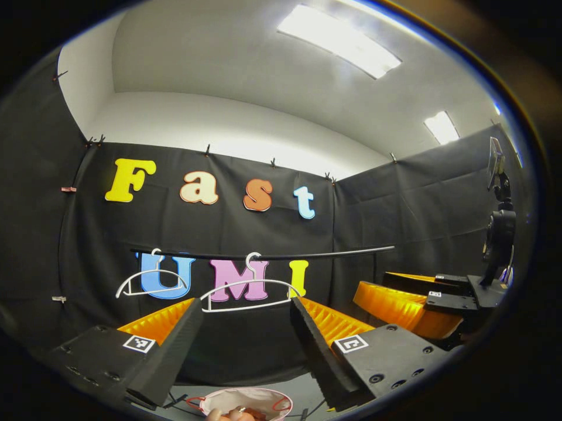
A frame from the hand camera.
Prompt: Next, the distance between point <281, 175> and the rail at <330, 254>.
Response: 0.97 meters

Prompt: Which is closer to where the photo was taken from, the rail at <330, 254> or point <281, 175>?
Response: The rail at <330, 254>

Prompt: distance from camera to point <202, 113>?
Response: 1.65 meters

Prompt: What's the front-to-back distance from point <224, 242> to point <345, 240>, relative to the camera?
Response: 0.25 meters

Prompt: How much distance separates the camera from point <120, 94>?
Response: 1.24 meters

